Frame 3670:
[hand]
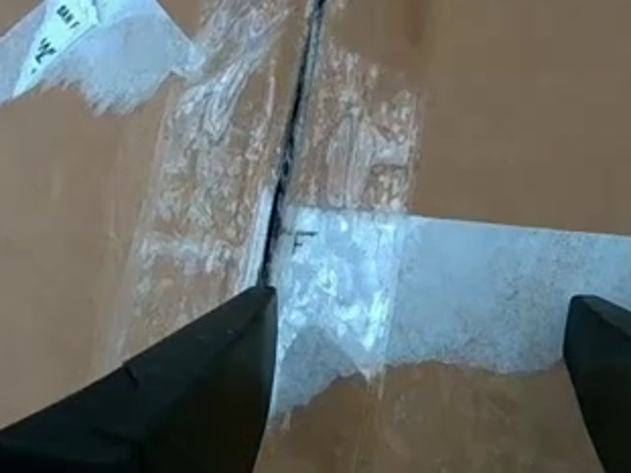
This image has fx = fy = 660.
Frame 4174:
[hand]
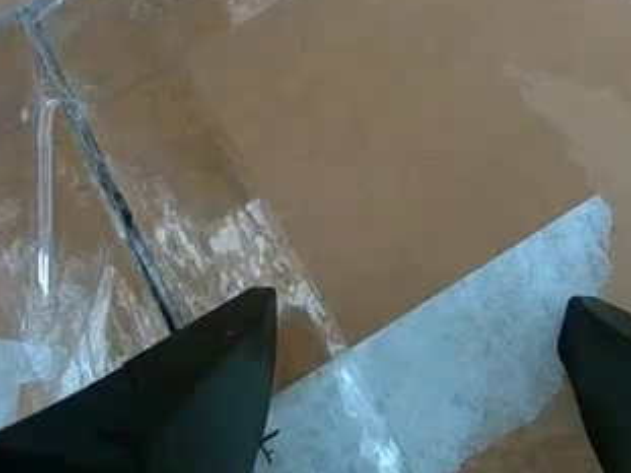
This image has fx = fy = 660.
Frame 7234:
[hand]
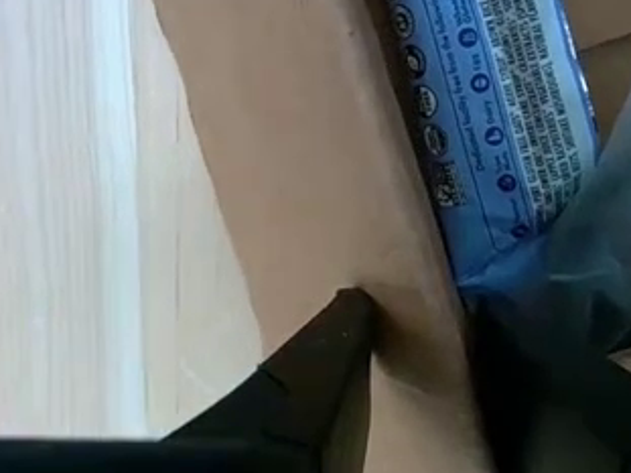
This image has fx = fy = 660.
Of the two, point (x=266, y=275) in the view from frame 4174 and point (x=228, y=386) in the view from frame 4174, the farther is point (x=266, y=275) in the view from frame 4174.
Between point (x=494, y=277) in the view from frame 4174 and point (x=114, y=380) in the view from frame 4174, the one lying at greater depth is point (x=494, y=277) in the view from frame 4174.
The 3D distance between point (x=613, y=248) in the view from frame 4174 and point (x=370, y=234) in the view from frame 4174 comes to 4.3 cm.
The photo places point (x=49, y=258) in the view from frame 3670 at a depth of 14.0 cm.
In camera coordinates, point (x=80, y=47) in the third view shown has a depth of 16.7 cm.
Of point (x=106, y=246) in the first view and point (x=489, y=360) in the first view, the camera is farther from point (x=106, y=246) in the first view.
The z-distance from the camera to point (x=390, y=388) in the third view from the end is 11.8 cm.
